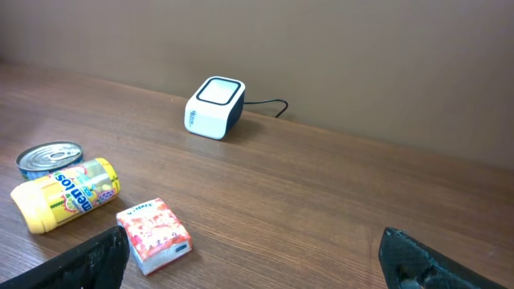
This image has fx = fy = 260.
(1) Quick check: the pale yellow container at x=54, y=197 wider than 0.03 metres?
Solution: Yes
